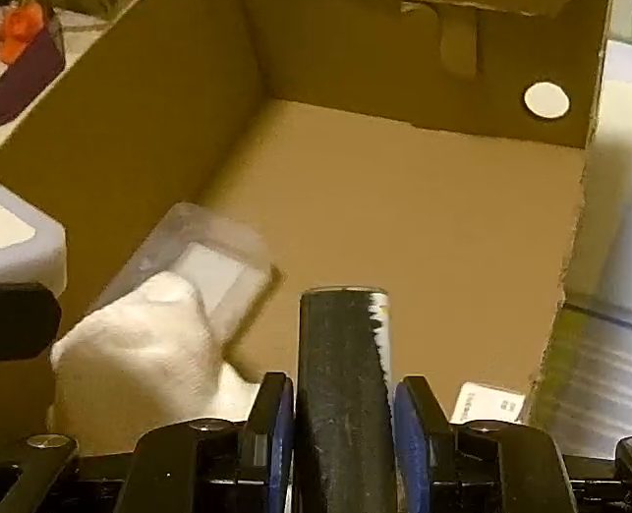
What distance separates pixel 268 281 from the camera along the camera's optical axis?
0.376 m

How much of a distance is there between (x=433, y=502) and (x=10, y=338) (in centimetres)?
10.7

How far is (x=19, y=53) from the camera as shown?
971 mm

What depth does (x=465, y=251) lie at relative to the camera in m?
0.367

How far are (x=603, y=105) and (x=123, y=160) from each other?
11.17 inches

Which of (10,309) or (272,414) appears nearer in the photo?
(272,414)

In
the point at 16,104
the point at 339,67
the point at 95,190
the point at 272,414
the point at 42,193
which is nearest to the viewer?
the point at 272,414

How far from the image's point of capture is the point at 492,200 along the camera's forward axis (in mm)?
383

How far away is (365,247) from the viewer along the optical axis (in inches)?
14.97

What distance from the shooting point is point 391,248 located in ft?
1.233

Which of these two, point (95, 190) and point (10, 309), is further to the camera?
point (95, 190)

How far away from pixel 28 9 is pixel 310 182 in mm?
828

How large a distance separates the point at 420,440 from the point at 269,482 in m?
0.026

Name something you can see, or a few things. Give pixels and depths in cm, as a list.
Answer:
- black stick (345, 403): 14.4 cm

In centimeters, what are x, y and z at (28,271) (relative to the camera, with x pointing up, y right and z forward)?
(-0.4, -7.0, 17.1)

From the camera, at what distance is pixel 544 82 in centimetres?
36.9

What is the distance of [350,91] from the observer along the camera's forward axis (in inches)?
16.96

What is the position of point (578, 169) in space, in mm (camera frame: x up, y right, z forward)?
(47, 144, 386)
